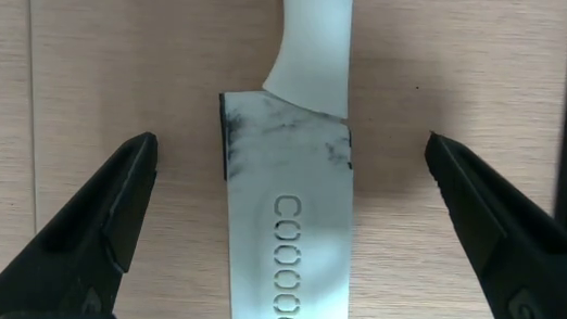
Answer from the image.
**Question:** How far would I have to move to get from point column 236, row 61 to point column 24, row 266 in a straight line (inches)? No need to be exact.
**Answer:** 4

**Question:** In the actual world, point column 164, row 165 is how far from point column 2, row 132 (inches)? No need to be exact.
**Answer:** 3

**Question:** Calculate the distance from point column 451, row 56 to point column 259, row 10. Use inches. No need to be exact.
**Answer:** 3

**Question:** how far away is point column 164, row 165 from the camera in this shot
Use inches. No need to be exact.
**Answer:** 6

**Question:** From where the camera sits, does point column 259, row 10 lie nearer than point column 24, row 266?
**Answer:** No.

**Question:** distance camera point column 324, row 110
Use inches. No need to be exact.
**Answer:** 5

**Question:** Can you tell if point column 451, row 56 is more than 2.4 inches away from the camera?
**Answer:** Yes.

